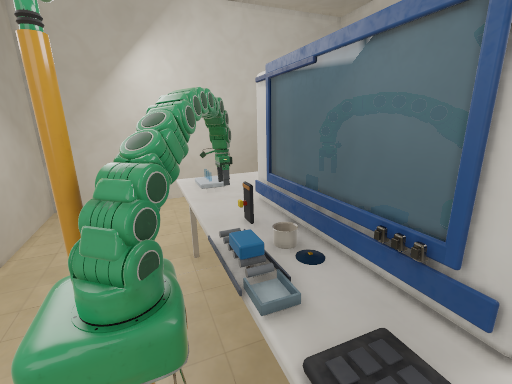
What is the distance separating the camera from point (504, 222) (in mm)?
526

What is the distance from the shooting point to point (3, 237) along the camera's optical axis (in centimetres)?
249.4

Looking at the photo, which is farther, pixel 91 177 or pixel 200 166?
pixel 200 166

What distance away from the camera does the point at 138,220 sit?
20.23 inches

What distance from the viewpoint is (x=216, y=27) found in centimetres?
407.9

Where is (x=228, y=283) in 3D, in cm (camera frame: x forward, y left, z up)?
(209.1, 21.6, -72.0)

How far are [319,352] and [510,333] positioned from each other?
0.387 meters

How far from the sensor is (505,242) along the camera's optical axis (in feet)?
1.733

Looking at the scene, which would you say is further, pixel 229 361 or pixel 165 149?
pixel 229 361

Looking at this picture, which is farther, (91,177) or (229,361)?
(91,177)

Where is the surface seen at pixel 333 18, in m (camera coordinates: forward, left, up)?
(4.778, -1.393, 3.119)

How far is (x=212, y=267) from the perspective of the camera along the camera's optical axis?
2323 millimetres

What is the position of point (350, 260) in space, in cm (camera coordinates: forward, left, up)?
(96.2, -34.2, -24.8)

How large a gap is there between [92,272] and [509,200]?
81.4 cm

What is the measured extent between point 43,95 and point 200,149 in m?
3.945

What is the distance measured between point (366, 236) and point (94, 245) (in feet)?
2.466

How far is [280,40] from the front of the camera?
4504mm

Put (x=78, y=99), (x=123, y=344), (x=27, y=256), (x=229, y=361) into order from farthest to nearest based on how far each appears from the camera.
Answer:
(x=78, y=99), (x=27, y=256), (x=229, y=361), (x=123, y=344)

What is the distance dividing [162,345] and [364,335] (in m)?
0.428

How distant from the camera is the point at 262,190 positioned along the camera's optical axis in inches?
63.07

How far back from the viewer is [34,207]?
3.225 m

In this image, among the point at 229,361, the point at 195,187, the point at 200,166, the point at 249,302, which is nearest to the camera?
the point at 249,302

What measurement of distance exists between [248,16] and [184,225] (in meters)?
3.421
